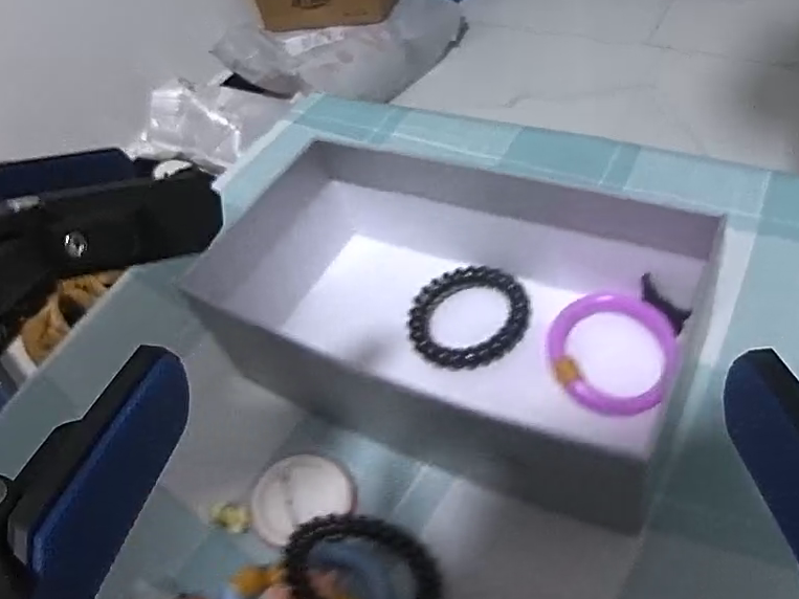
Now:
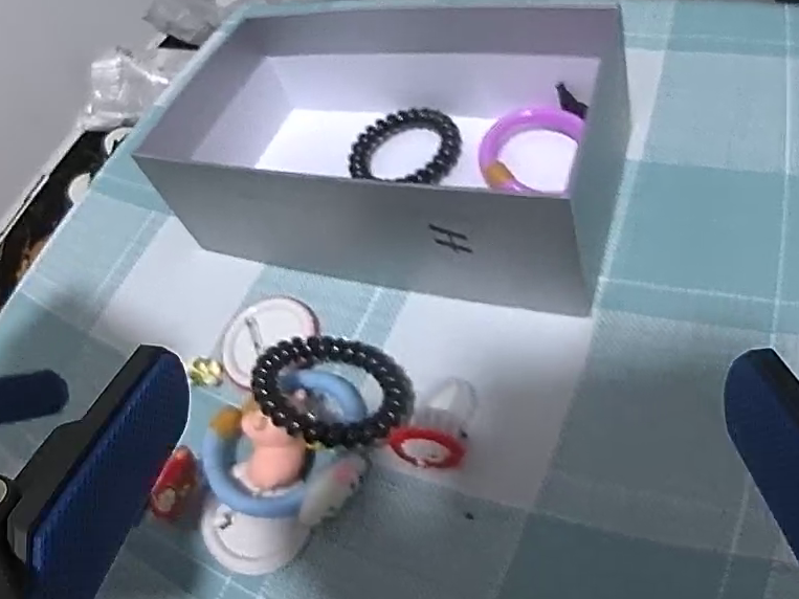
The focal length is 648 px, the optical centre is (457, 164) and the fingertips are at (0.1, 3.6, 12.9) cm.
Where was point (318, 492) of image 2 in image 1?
out of view
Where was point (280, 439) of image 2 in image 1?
out of view
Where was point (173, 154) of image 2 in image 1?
[221, 291]
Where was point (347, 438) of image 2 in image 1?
out of view
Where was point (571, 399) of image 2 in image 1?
out of view
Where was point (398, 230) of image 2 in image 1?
[455, 435]
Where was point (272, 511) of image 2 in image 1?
out of view
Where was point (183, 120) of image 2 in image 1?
[236, 249]
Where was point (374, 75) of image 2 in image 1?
[445, 224]
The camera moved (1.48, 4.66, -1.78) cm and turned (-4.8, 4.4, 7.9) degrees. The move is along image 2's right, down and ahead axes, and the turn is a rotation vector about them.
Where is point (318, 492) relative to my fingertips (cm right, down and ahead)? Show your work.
In image 1: out of view, so can't triangulate
Depth ≈ 17.7 cm
Right of the camera ≈ -4.3 cm
Down from the camera ≈ 10.0 cm
Offset = (right, down, depth) - fingertips = (-4.3, 10.0, 17.7) - (0.1, 3.6, 12.9) = (-4.4, 6.4, 4.8) cm
Between the fingers? no
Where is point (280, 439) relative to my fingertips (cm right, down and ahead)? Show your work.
In image 1: out of view, so can't triangulate
Depth ≈ 18.8 cm
Right of the camera ≈ -5.7 cm
Down from the camera ≈ 8.8 cm
Offset = (right, down, depth) - fingertips = (-5.7, 8.8, 18.8) - (0.1, 3.6, 12.9) = (-5.8, 5.2, 5.9) cm
Between the fingers? no
